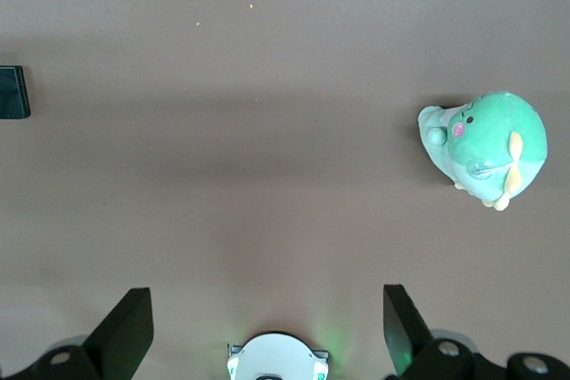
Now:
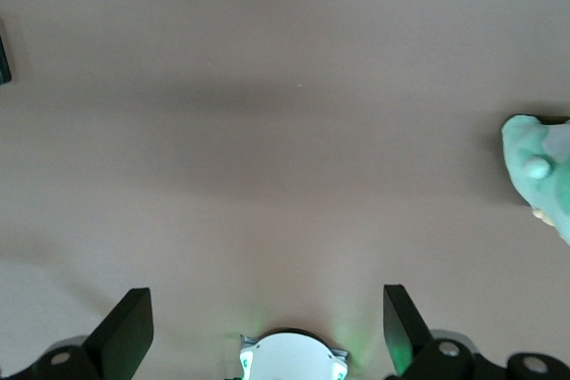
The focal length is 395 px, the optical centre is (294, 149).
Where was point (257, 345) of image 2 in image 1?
[242, 350]
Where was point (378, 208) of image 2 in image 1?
[332, 199]
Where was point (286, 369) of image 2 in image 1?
[268, 365]
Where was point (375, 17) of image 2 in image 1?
[306, 42]
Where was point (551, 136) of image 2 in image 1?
[446, 113]
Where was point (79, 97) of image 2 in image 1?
[84, 124]
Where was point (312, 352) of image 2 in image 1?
[293, 351]
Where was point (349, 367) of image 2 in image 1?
[330, 367]
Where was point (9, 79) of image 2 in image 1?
[29, 114]
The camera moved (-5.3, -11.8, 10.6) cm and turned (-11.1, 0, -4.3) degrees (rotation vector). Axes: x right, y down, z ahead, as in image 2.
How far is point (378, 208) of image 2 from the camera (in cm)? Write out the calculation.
Same point in image 1: (332, 199)
Lens distortion: small
Without the rotation = (332, 199) rotated by (11.1, 0, 4.3) degrees = (331, 125)
Shift in y = 125 − 208 = -83 px
Pixels from centre = 125 − 149 = -24 px
Depth = (focal length × move down − pixels from centre × move ahead) / shift = (395 × (-11.8) − (-24) × 10.6) / (-83) = (-4661 − (-254.4)) / (-83) = -4406.6 / (-83) = 53.1 cm
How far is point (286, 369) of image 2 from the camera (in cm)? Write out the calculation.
Same point in image 1: (268, 365)
Lens distortion: small
Without the rotation = (268, 365) rotated by (11.1, 0, 4.3) degrees = (258, 272)
Shift in y = 272 − 369 = -97 px
Pixels from centre = 272 − 149 = 123 px
Depth = (focal length × move down − pixels from centre × move ahead) / shift = (395 × (-11.8) − 123 × 10.6) / (-97) = (-4661 − 1303.8) / (-97) = -5964.8 / (-97) = 61.5 cm
